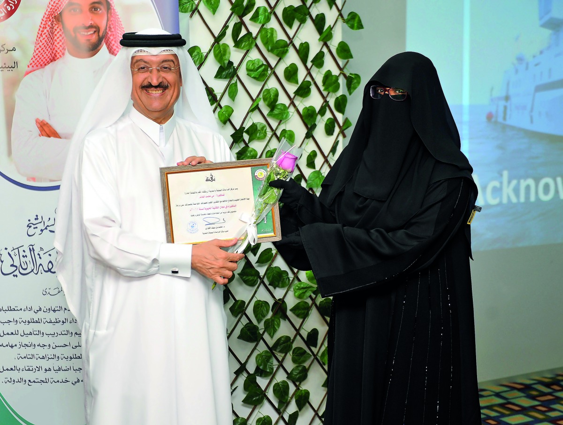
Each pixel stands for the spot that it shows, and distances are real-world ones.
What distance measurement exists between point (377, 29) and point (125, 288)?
6.22 feet

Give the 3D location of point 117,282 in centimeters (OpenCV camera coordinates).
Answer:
(-49, 21, 162)

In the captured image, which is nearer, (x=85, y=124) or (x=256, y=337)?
(x=85, y=124)

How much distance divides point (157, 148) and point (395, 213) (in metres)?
0.77

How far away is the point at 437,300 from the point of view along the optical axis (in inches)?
65.0

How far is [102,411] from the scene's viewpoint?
1578 millimetres

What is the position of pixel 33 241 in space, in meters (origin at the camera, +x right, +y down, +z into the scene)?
(-0.98, 0.12, 2.13)

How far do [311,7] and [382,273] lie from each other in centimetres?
133

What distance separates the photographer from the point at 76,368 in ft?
7.07

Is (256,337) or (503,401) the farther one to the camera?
(503,401)

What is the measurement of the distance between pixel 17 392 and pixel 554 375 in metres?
3.03

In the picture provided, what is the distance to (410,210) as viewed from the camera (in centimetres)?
163

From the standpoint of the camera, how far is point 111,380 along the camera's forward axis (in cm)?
159

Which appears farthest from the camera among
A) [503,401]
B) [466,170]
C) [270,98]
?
[503,401]

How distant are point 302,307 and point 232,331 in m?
0.34

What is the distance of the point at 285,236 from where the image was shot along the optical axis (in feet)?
5.57

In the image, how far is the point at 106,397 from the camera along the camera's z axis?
1.58 m

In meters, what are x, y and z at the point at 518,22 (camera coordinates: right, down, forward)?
(1.38, -1.10, 3.12)

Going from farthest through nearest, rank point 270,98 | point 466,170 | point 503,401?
point 503,401 > point 270,98 > point 466,170

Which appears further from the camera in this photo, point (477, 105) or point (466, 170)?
point (477, 105)

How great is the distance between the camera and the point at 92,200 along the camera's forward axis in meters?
1.57

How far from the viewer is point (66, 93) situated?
2.06 metres

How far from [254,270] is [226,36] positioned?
3.22ft
